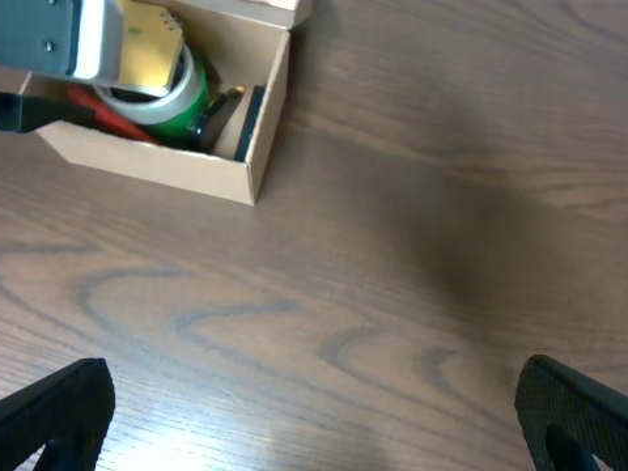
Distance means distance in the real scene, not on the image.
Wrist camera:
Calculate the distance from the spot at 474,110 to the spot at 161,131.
approximately 0.337 m
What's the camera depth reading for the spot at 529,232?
approximately 0.444 m
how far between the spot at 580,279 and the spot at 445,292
approximately 0.146 m
